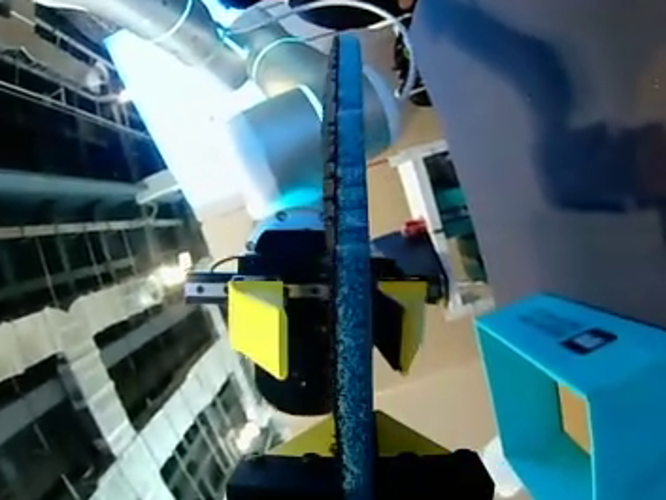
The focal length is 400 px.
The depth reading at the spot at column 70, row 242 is 4.6 m.
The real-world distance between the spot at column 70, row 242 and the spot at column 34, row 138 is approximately 1.5 m.
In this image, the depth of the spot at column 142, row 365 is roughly 5.0 m.
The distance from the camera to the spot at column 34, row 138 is 4.0 m.
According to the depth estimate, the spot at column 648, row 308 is 0.3 m from the camera.
